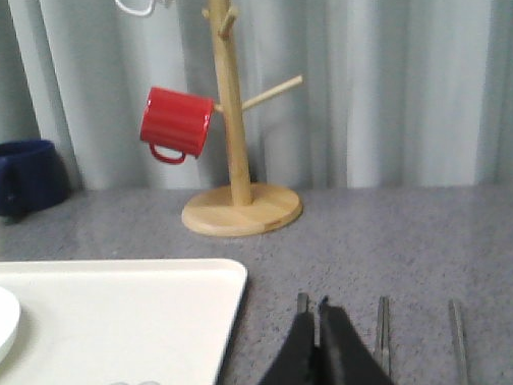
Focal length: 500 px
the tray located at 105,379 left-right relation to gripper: Left
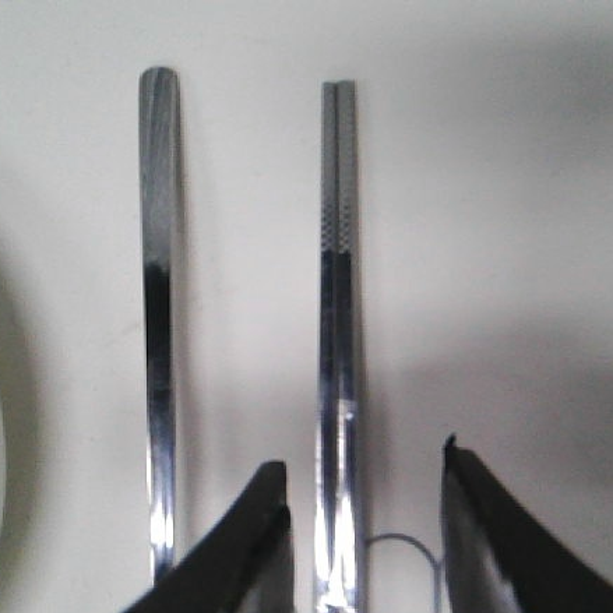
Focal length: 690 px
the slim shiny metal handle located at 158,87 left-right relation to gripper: Left
